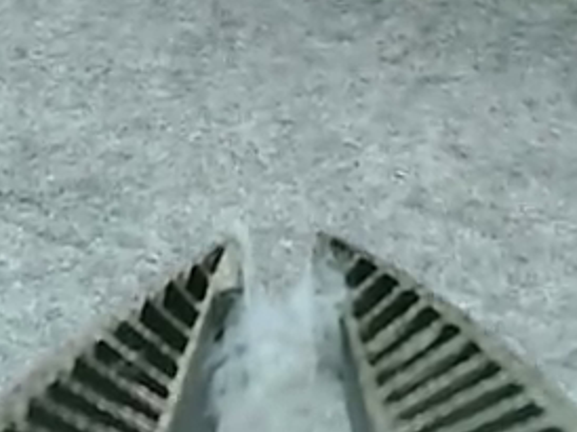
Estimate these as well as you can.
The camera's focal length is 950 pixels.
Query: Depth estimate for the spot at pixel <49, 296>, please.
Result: Approx. 22.7 centimetres
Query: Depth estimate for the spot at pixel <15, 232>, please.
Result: Approx. 23.7 centimetres
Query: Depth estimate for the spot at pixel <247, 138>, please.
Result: Approx. 25.8 centimetres
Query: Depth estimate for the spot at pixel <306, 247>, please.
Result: Approx. 23.7 centimetres
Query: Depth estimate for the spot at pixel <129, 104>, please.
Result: Approx. 26.4 centimetres
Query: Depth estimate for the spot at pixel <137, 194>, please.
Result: Approx. 24.5 centimetres
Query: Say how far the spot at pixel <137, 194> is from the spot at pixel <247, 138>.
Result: Approx. 3.4 centimetres
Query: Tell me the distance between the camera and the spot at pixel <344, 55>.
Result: Approx. 27.9 centimetres
